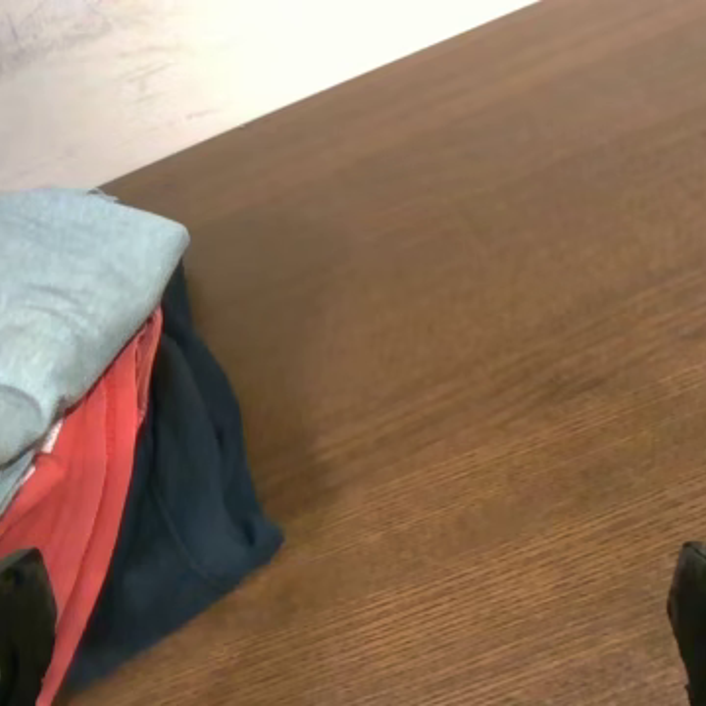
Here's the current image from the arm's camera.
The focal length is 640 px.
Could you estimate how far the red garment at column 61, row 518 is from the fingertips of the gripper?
15.9 centimetres, roughly.

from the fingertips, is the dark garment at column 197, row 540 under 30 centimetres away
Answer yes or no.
yes

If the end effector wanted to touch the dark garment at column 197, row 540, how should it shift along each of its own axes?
Shift 6.1 centimetres to the left, 9.0 centimetres down and 10.6 centimetres forward.

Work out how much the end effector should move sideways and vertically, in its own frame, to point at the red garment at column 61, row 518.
To line the gripper up with the red garment at column 61, row 518 in its own frame, it should move 10.3 centimetres to the left and 7.2 centimetres down.

